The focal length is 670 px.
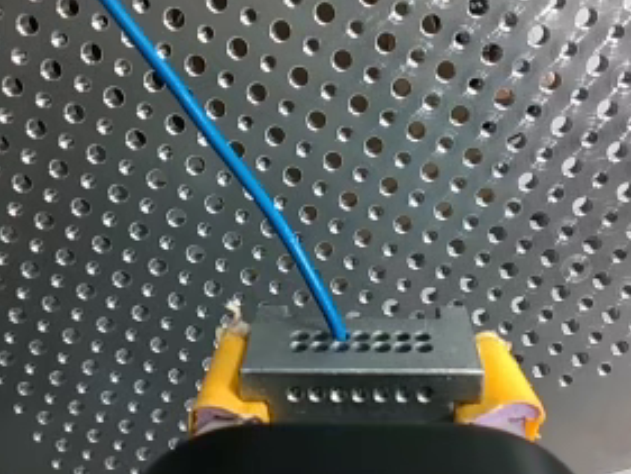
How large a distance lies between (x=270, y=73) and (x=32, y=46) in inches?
4.04

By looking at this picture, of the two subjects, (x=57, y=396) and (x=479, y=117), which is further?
(x=57, y=396)

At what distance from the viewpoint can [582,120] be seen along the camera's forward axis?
0.959ft

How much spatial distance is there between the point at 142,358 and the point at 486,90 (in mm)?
218

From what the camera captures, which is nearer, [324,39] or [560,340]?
[324,39]

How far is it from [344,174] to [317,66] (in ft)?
0.162

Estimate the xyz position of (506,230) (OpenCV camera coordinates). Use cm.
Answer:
(9.0, -0.3, 31.4)

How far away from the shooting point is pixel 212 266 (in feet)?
1.097

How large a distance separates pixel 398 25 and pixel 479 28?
3.4 centimetres

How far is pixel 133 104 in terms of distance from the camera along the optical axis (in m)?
0.307

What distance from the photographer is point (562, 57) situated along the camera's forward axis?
0.930ft

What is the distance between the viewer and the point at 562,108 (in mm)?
291

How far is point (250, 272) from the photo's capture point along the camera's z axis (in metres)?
0.338

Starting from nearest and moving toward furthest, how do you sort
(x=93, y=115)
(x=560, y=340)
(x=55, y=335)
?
(x=93, y=115), (x=560, y=340), (x=55, y=335)

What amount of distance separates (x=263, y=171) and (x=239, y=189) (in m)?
0.015

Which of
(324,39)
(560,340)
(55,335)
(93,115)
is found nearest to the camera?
(324,39)

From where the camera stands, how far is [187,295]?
0.342m

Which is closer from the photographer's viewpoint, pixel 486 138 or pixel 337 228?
pixel 486 138

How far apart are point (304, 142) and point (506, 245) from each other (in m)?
0.107

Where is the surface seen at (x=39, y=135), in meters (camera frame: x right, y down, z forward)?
(-0.126, -0.046, 0.319)

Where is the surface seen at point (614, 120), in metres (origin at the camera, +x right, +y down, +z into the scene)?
(0.130, -0.051, 0.291)

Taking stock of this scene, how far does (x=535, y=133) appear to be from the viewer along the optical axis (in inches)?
11.66

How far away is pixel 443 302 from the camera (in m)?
0.330
